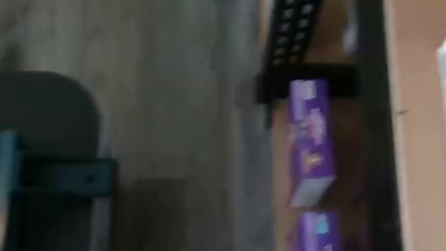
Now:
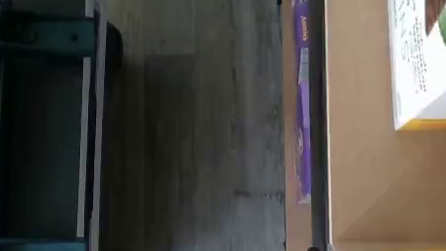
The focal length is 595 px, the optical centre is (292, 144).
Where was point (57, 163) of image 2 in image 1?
out of view
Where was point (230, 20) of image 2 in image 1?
[220, 145]
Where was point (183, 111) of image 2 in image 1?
[173, 235]
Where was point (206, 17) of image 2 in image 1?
[197, 142]
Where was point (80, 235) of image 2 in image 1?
out of view
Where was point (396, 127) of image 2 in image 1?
out of view
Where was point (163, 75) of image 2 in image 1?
[153, 199]
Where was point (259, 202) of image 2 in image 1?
out of view
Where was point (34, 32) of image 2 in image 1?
[50, 172]
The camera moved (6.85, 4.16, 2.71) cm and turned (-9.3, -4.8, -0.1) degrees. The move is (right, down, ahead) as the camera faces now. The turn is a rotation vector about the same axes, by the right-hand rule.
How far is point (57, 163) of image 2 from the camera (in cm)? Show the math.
Match in image 1: out of view, so can't triangulate
Depth by eye ≈ 65.9 cm
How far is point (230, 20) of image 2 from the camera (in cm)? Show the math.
Match in image 1: (220, 145)
Lens distortion: small
With the camera's turn undone = (220, 145) rotated by (9.3, 4.8, 0.1) degrees = (270, 48)
Shift in x = 270 − 230 = 40 px
Pixels from centre = 270 − 292 = -22 px
Depth = (focal length × move right − pixels from centre × move ahead) ÷ shift = (595 × 6.85 − (-22) × 2.71) ÷ 40 = (4075.75 − (-59.62)) ÷ 40 = 4135.37 ÷ 40 = 103.4 cm
